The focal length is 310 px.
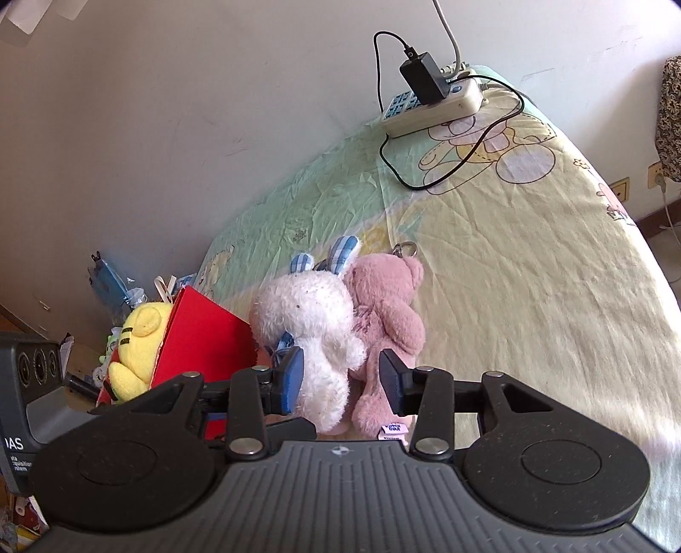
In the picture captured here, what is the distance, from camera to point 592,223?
18.8cm

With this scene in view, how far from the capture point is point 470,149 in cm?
33.2

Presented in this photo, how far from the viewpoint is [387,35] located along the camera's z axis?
43.1cm

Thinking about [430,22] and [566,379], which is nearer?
[566,379]

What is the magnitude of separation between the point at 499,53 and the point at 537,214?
421 mm

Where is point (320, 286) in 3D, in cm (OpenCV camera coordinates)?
(-1.5, 0.7, 21.3)

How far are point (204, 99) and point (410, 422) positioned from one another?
2.136 feet

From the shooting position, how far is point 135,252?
883 millimetres

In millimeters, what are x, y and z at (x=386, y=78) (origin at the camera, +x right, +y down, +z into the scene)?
(81, -363, 497)

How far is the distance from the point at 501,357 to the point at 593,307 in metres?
0.07

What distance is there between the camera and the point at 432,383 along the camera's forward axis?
0.283 feet

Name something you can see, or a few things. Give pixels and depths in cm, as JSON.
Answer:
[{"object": "bear", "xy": [390, 315], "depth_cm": 22.9}, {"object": "yellow toy", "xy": [135, 345], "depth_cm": 25.3}, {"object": "bed", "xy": [532, 264], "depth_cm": 21.3}]

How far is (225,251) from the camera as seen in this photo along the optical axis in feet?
2.26

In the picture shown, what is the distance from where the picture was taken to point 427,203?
0.33 metres

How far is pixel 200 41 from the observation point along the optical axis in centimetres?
43.0

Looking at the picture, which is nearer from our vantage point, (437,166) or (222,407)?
(222,407)

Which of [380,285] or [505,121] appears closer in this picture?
[380,285]

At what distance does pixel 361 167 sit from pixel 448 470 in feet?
1.56
